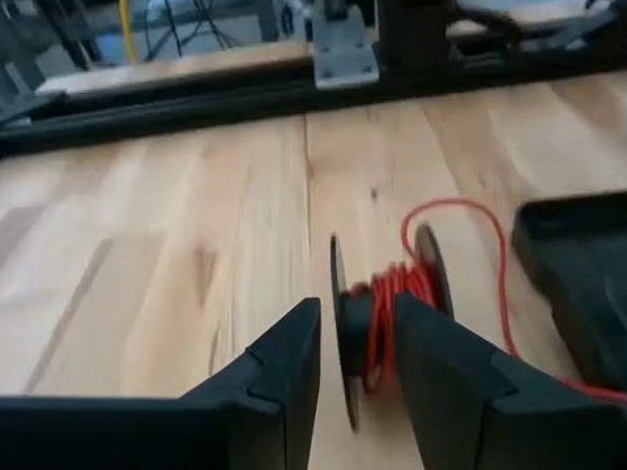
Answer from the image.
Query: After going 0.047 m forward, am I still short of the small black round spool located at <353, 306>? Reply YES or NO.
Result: NO
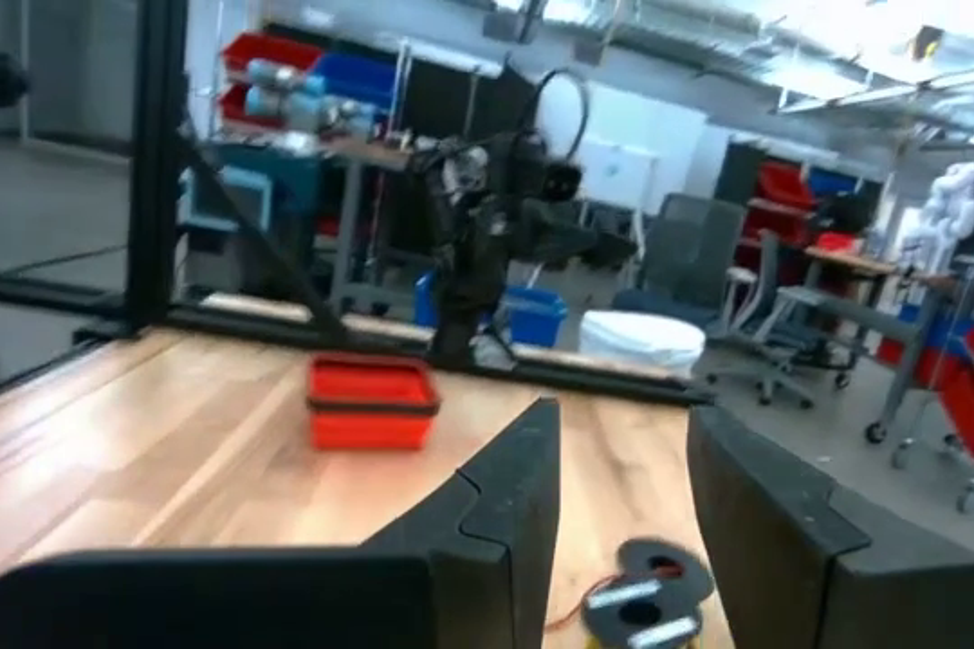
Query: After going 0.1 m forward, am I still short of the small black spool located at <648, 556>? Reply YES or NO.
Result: YES
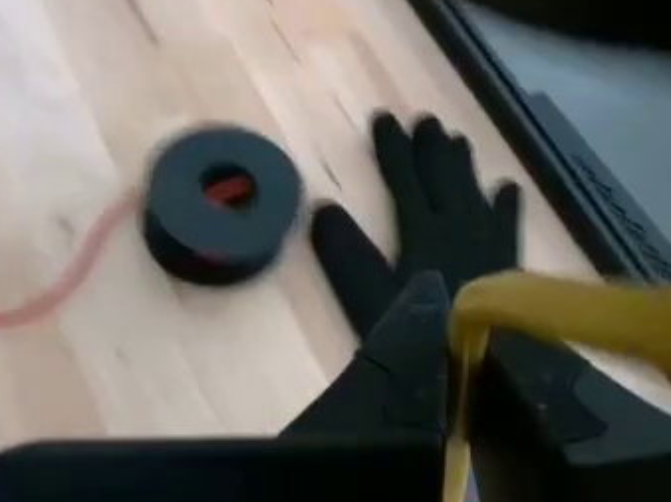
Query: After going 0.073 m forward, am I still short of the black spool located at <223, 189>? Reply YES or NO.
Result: YES
